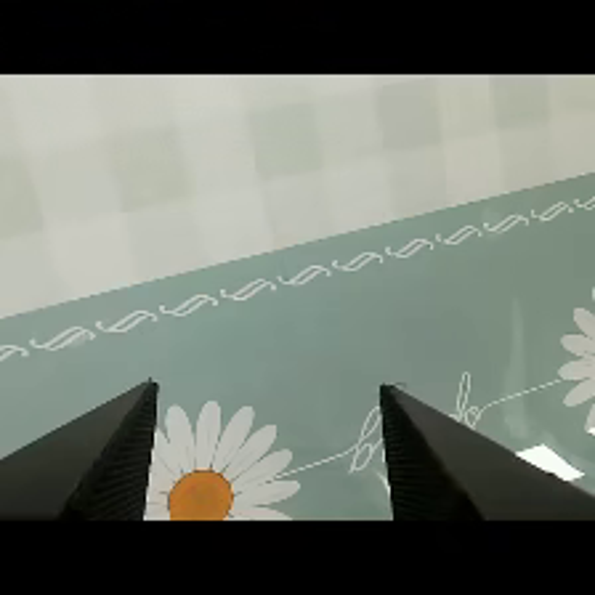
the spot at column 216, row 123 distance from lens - 35.0 cm
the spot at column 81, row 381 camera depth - 34.5 cm
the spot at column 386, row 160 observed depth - 38.2 cm
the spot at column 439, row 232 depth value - 39.9 cm
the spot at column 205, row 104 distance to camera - 34.7 cm
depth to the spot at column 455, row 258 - 40.4 cm
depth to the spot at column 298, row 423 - 38.6 cm
